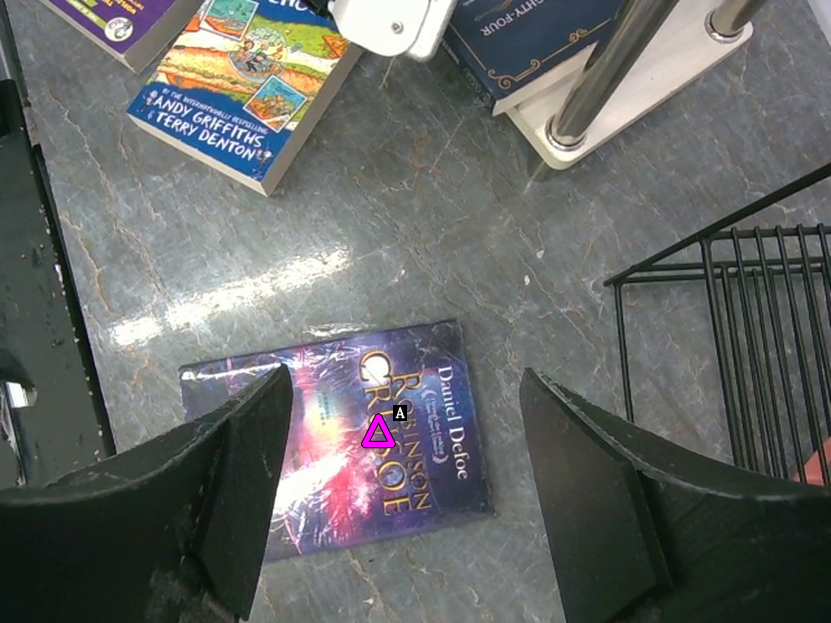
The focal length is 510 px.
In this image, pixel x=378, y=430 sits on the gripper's left.
